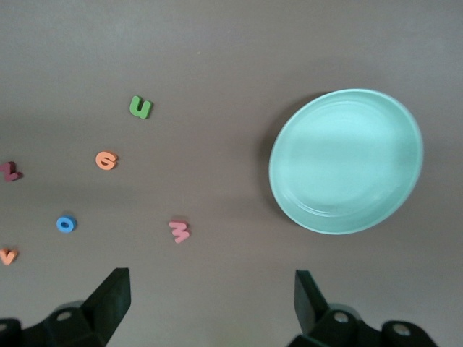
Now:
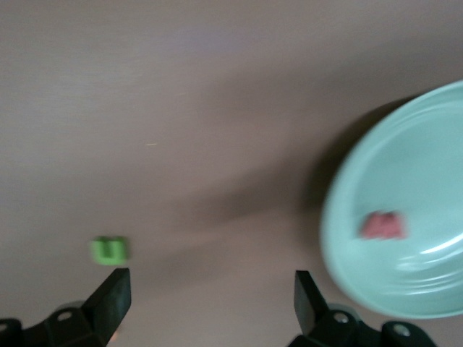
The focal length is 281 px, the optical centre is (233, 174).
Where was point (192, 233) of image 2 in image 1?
[200, 121]
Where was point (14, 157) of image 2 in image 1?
[118, 25]
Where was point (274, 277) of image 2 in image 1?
[236, 173]
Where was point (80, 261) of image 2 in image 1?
[122, 110]
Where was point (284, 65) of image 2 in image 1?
[294, 44]
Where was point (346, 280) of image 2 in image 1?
[278, 186]
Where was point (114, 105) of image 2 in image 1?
[193, 22]
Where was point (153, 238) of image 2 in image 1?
[175, 114]
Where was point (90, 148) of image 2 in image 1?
[166, 40]
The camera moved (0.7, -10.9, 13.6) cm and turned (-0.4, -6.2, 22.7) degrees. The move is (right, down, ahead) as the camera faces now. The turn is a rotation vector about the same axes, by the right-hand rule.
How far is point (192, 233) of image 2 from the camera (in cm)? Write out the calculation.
Match in image 1: (200, 121)
Lens distortion: small
With the camera's turn undone = (200, 121) rotated by (0.4, 6.2, -22.7) degrees = (212, 130)
Disparity in y = 130 - 233 = -103 px
Pixels from centre = 130 - 174 = -44 px
Depth = (focal length * move down - pixels from centre * move ahead) / disparity = (281 * (-10.9) - (-44) * 13.6) / (-103) = (-3062.9 - (-598.4)) / (-103) = -2464.5 / (-103) = 23.9 cm
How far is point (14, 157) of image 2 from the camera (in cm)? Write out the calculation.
Match in image 1: (118, 25)
Lens distortion: small
With the camera's turn undone = (118, 25) rotated by (0.4, 6.2, -22.7) degrees = (105, 77)
Disparity in x = 105 - 14 = 91 px
Pixels from centre = 105 - 233 = -128 px
Depth = (focal length * move right - pixels from centre * move ahead) / disparity = (281 * 0.7 - (-128) * 13.6) / 91 = (196.7 - (-1740.8)) / 91 = 1937.5 / 91 = 21.3 cm
